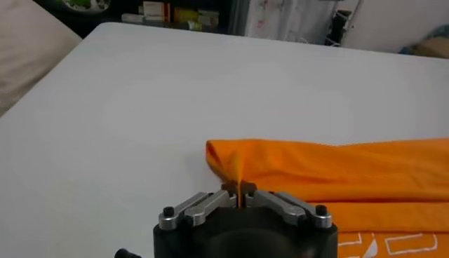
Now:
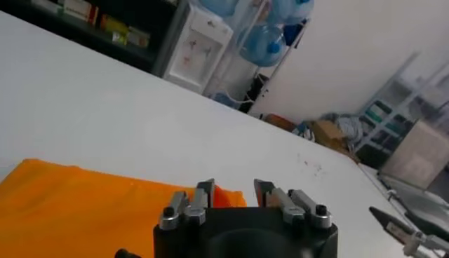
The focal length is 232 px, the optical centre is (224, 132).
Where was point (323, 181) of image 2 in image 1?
out of view
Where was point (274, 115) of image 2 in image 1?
hidden
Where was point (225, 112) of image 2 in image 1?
[348, 54]
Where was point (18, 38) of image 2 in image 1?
[172, 42]
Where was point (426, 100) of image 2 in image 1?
out of view
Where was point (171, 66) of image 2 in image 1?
[248, 34]
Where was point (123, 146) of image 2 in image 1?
[296, 102]
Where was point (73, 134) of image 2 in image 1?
[258, 101]
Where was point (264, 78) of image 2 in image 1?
[345, 13]
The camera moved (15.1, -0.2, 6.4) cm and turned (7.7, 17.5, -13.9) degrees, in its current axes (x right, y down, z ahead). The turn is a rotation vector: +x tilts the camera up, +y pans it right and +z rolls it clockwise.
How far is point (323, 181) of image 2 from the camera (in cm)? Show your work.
Match in image 1: out of view, so can't triangulate
Estimated depth ≈ 59.8 cm
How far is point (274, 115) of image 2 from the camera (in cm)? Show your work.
Match in image 1: hidden, so can't triangulate
Estimated depth ≈ 226.7 cm
